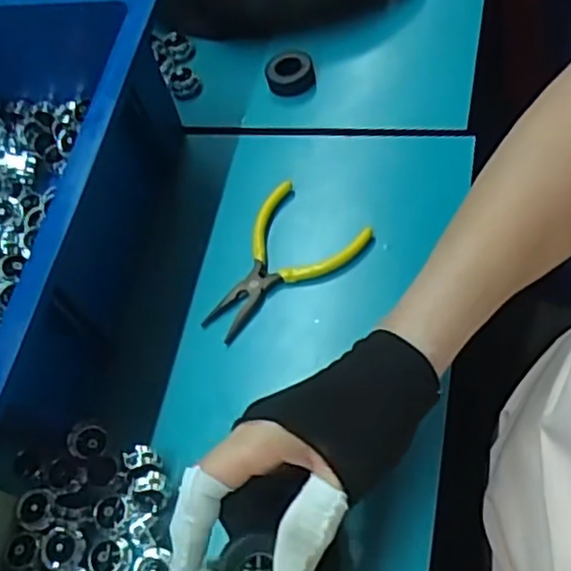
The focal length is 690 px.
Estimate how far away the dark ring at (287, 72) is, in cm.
55.0
